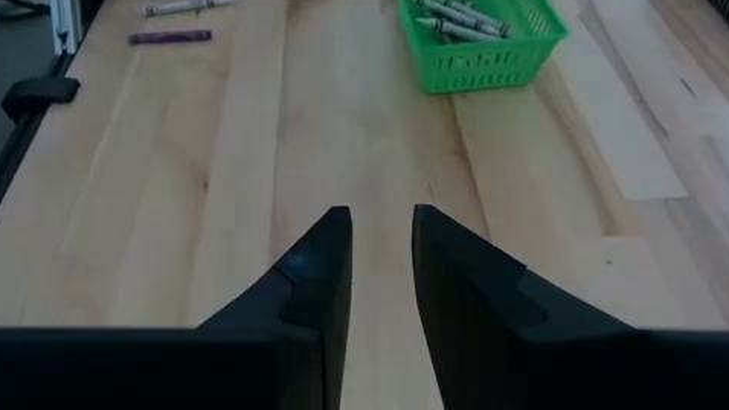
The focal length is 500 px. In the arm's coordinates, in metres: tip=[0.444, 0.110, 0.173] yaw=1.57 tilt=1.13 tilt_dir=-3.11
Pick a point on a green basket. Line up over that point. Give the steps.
Green basket: at (478, 14)
Where the gripper would land: below the picture
Gap right in the picture ≈ 0.104 m
Gap up in the picture ≈ 0.322 m
Picture right, in the arm's axes = (cos(yaw), sin(yaw)) = (cos(1.57), sin(1.57)) = (0.001, 1.000)
Picture up, in the arm's axes = (-sin(yaw), cos(yaw)) = (-1.000, 0.001)
Move = gap right * picture right + gap up * picture up = 0.104 * (0.001, 1.000) + 0.322 * (-1.000, 0.001) = (-0.322, 0.104) m
Target = tip + move = (0.444, 0.110) + (-0.322, 0.104) = (0.122, 0.214) m
Distance to move = sqrt((-0.322)^2 + 0.104^2) = 0.338 m
Lined up before the move (within 0.02 m)? 0.338 >= 0.02, so no
